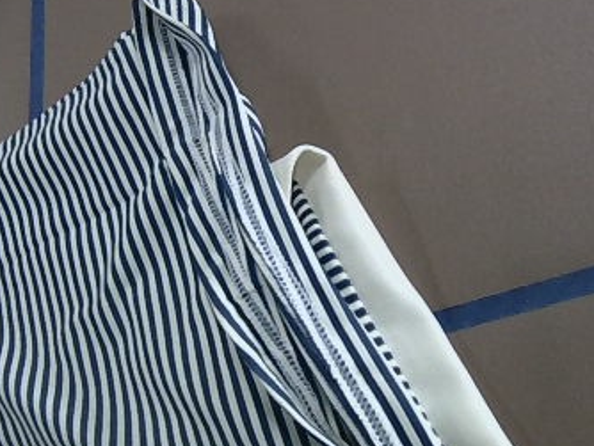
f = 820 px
(1) the depth at point 363,70?
Solution: 37.4 cm
(2) the depth at point 459,356?
Solution: 30.1 cm
(3) the depth at point 0,350?
Solution: 39.9 cm
(4) the depth at point 420,445?
Solution: 27.6 cm
(5) the depth at point 107,324?
Solution: 37.7 cm
